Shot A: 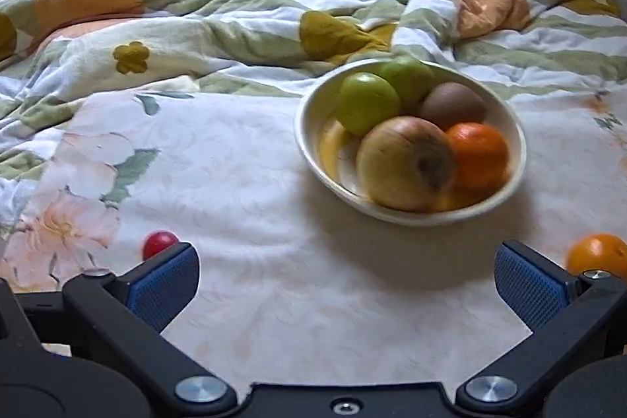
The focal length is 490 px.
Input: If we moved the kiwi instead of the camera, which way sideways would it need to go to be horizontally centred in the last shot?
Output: left
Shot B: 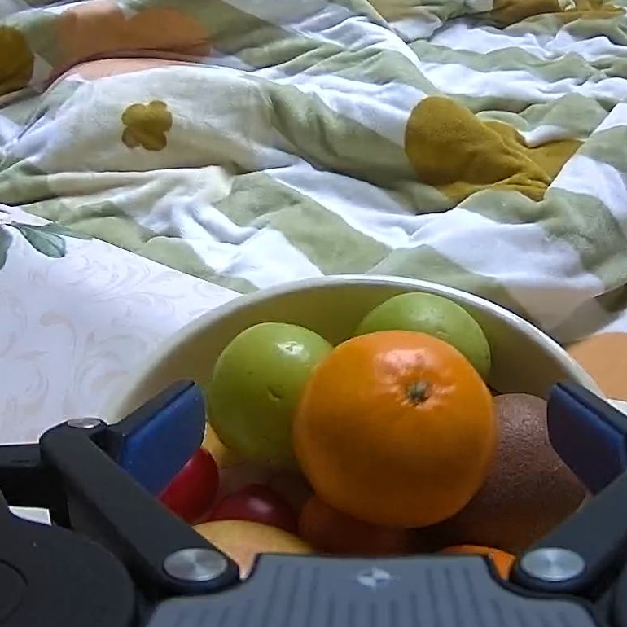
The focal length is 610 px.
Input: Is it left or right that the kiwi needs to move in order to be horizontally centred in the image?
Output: left
